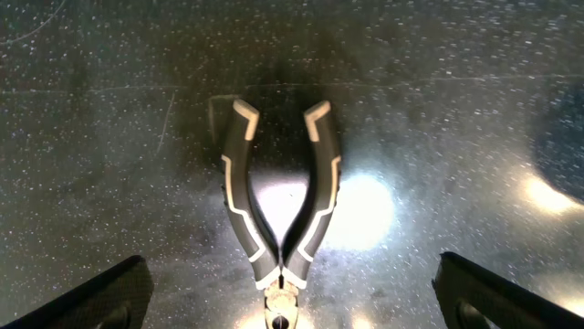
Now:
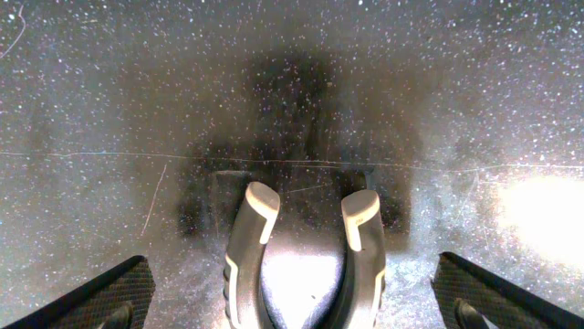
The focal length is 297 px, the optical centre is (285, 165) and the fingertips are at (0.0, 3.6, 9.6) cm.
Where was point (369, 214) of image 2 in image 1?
[322, 112]
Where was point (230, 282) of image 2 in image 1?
[226, 175]
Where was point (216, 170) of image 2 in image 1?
[211, 95]
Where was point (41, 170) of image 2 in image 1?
[81, 103]
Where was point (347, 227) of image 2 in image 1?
[307, 123]
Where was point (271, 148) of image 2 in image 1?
[250, 75]
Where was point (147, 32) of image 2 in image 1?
out of view
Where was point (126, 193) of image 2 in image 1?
[145, 118]
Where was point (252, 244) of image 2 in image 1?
[240, 141]
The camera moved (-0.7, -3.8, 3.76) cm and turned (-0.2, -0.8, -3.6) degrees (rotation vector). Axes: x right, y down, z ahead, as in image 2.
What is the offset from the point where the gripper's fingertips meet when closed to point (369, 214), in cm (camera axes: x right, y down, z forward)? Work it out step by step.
Match in image 1: (322, 112)
Lens distortion: small
With the camera's turn undone = (322, 112) rotated by (0.2, 0.8, 3.6) degrees = (330, 113)
Disparity in y = 113 − 214 = -101 px
Pixels from centre = 113 − 165 = -52 px
Depth = (focal length × move down − pixels from centre × move ahead) / disparity = (297 × (-3.8) − (-52) × 3.76) / (-101) = (-1128.6 − (-195.52)) / (-101) = -933.08 / (-101) = 9.2 cm
Right of the camera = (x − centre x) × depth / focal length = (369 − 285) × 9.2 / 297 = 2.6 cm
Down from the camera = (y − centre y) × depth / focal length = (214 − 165) × 9.2 / 297 = 1.5 cm
Offset = (right, down, depth) − fingertips = (2.6, 1.5, 9.2) − (0.0, 3.6, 9.6) = (2.6, -2.1, -0.4) cm
Would the fingertips close on that exact spot? no
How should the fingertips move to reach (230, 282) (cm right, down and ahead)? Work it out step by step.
Match in image 1: (226, 175)
Lens distortion: small
With the camera's turn undone = (226, 175) rotated by (0.2, 0.8, 3.6) degrees = (230, 170)
Disparity in y = 170 − 282 = -112 px
Pixels from centre = 170 − 165 = 5 px
Depth = (focal length × move down − pixels from centre × move ahead) / disparity = (297 × (-3.8) − 5 × 3.76) / (-112) = (-1128.6 − 18.8) / (-112) = -1147.4 / (-112) = 10.2 cm
Right of the camera = (x − centre x) × depth / focal length = (230 − 285) × 10.2 / 297 = -1.9 cm
Down from the camera = (y − centre y) × depth / focal length = (282 − 165) × 10.2 / 297 = 4.0 cm
Offset = (right, down, depth) − fingertips = (-1.9, 4.0, 10.2) − (0.0, 3.6, 9.6) = (-1.9, 0.4, 0.6) cm
Would the fingertips close on that exact spot? yes
